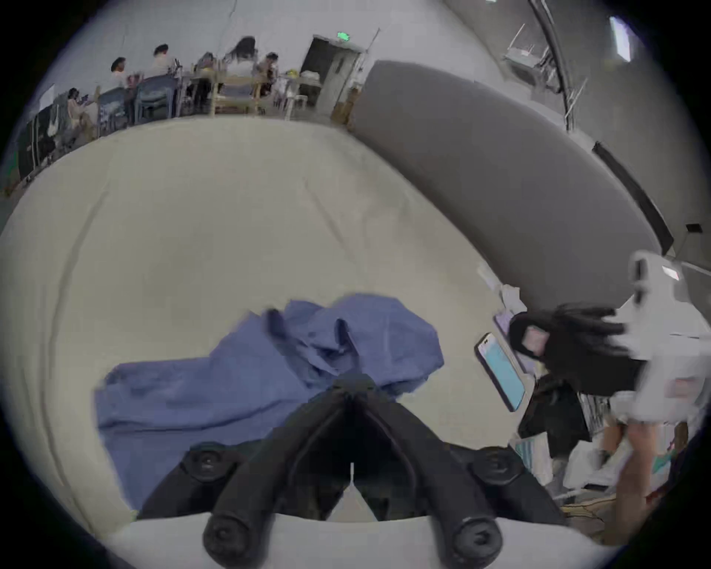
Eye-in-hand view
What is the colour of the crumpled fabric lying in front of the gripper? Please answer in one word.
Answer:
Blue
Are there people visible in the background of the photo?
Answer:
Yes, there are.
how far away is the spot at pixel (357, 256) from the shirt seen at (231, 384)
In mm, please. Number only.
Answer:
281
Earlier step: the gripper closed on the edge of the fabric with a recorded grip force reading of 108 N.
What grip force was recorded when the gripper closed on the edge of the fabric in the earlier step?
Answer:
The recorded grip force was 108 N.
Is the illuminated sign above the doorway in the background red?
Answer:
No, the illuminated sign above the doorway is green.
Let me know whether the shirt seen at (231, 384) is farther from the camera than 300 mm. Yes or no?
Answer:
no
